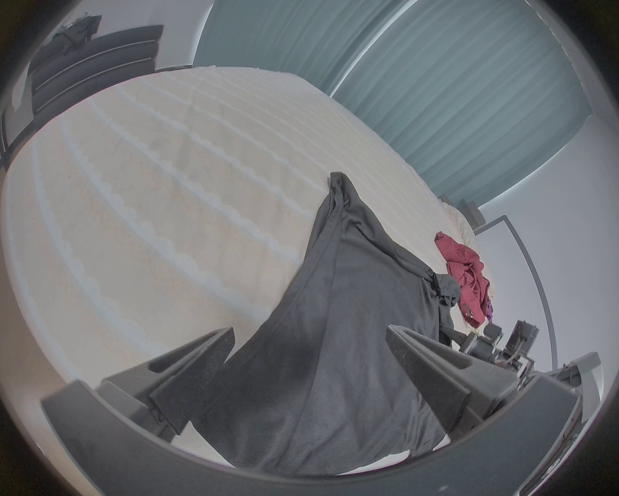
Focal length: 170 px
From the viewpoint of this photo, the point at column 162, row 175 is 6.0 inches away.
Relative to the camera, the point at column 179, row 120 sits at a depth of 7.7 inches.
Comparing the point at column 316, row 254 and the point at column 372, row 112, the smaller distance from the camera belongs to the point at column 316, row 254.
